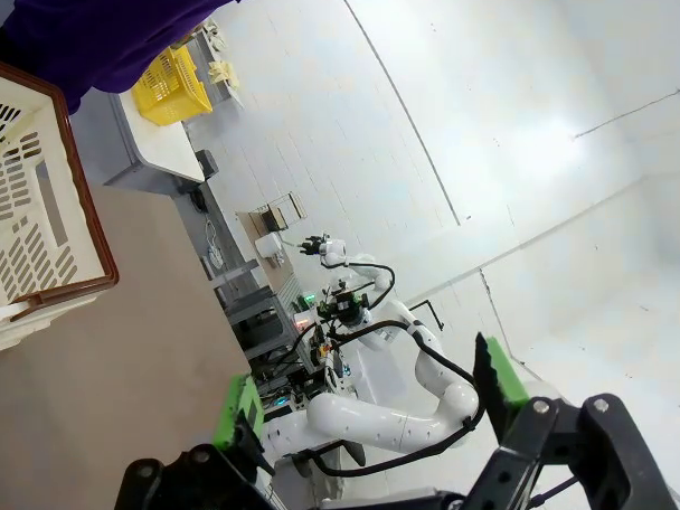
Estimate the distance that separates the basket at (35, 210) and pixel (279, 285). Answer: 2.58 meters.
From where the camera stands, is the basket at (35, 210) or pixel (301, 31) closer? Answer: The basket at (35, 210).
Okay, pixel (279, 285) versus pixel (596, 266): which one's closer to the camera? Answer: Pixel (279, 285).
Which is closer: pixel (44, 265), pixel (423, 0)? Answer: Pixel (44, 265).
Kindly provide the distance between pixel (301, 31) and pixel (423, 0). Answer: 1.52 meters.
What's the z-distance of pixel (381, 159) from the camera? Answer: 4.42 meters.
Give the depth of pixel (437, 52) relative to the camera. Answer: 4.23 meters.
